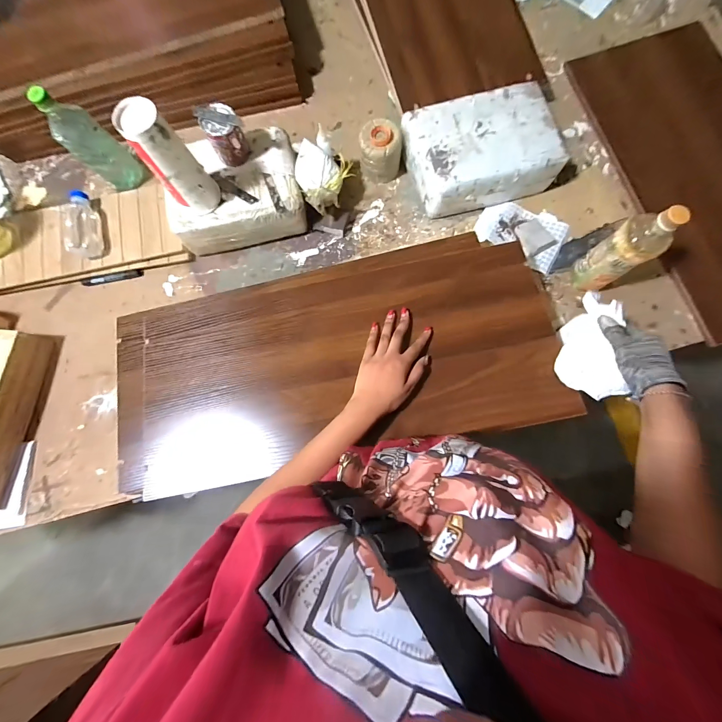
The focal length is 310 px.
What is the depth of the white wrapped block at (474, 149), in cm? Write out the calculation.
Edges: (407, 169), (558, 130)
Actual size parallel to the image plane: about 33.3 cm
Apparent size = sqrt((558 - 407)^2 + (169 - 130)^2) = 156 px
Depth = focal length * actual size / apparent size = 310 * 33.3 / 156 = 66.2 cm
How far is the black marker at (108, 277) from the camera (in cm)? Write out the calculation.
Edges: (80, 283), (144, 272)
Actual size parallel to the image plane: about 14.3 cm
Apparent size = sqrt((144 - 80)^2 + (283 - 272)^2) = 65 px
Depth = focal length * actual size / apparent size = 310 * 14.3 / 65 = 68.2 cm
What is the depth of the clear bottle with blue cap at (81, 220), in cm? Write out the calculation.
Edges: (76, 190), (86, 258)
Actual size parallel to the image plane: about 15.0 cm
Apparent size = sqrt((86 - 76)^2 + (258 - 190)^2) = 69 px
Depth = focal length * actual size / apparent size = 310 * 15.0 / 69 = 67.4 cm
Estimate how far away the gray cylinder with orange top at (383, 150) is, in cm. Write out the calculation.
Edges: (380, 118), (380, 182)
Actual size parallel to the image plane: about 14.0 cm
Apparent size = 182 - 118 = 64 px
Depth = focal length * actual size / apparent size = 310 * 14.0 / 64 = 67.8 cm
